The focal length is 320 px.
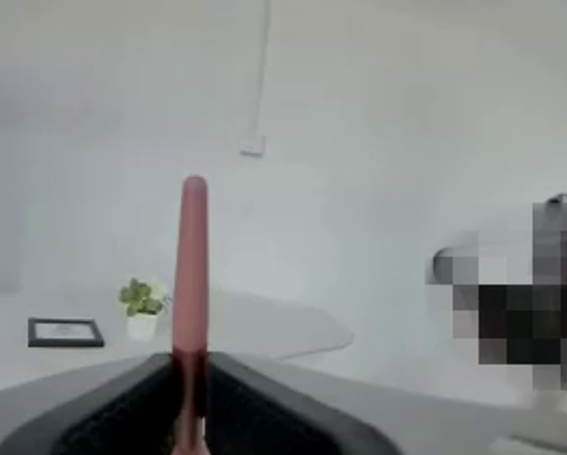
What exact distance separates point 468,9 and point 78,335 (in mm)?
2038

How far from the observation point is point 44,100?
1136mm

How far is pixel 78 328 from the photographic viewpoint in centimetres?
60.8

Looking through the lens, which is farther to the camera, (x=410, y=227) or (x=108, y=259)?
(x=410, y=227)

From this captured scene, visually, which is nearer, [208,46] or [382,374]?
[208,46]

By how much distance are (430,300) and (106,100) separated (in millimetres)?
1646

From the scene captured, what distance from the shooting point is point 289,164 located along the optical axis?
1304mm

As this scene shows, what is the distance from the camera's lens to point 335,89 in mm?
1310

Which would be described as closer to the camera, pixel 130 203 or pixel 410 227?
pixel 130 203

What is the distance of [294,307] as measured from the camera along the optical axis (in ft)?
4.023

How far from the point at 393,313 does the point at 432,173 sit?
0.606 m

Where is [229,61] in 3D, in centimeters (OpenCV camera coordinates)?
(-20.0, -69.4, 124.5)

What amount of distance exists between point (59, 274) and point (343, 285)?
48.34 inches

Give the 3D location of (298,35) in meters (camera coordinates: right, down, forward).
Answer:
(0.097, -0.811, 1.278)

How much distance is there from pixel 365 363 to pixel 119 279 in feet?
3.659

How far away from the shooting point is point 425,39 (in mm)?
1355

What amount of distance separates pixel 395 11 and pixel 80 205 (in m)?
1.663

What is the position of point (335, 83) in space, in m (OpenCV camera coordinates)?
(0.234, -0.593, 1.309)

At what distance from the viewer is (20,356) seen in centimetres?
44.6

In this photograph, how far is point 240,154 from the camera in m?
1.274

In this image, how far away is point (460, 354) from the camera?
1.467 m
